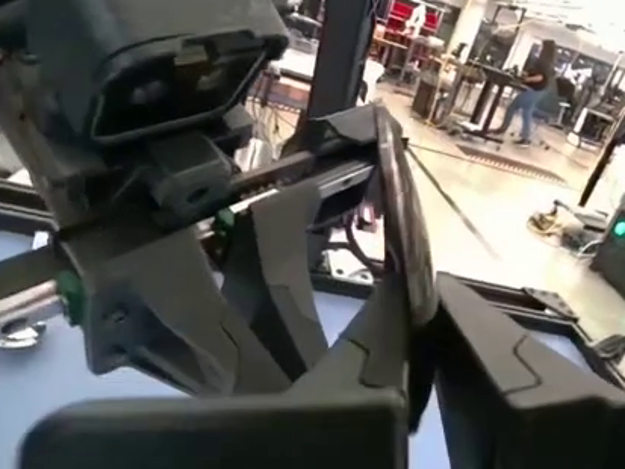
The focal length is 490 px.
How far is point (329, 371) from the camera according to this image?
0.07 metres

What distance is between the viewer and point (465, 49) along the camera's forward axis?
4376 mm

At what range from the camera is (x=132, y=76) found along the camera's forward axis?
0.359 ft

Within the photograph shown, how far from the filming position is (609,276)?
3.05 metres

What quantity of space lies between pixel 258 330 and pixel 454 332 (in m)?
0.09

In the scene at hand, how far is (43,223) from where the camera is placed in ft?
1.70

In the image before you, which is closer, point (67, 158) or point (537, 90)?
point (67, 158)

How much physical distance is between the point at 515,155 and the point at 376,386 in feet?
16.00

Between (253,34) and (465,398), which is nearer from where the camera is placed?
(465,398)

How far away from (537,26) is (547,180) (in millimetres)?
1362

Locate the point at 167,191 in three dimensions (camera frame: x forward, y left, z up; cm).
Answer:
(13.3, 3.7, 1.1)

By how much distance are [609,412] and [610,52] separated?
482.5cm

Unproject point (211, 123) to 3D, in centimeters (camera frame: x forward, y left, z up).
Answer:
(14.7, 2.9, 3.3)

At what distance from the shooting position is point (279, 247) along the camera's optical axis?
15.1 cm

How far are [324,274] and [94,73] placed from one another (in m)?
0.46

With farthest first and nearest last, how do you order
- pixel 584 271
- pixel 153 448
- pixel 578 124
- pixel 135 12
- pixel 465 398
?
pixel 578 124, pixel 584 271, pixel 135 12, pixel 465 398, pixel 153 448

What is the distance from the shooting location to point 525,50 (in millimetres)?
4192

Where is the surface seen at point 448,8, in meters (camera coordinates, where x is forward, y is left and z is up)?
(4.311, -1.230, 2.046)

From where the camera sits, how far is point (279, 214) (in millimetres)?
152

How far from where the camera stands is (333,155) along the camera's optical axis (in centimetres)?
17.9

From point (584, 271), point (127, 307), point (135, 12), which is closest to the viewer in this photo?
point (135, 12)

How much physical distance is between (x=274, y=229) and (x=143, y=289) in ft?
0.14

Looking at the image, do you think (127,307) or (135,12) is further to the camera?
(127,307)
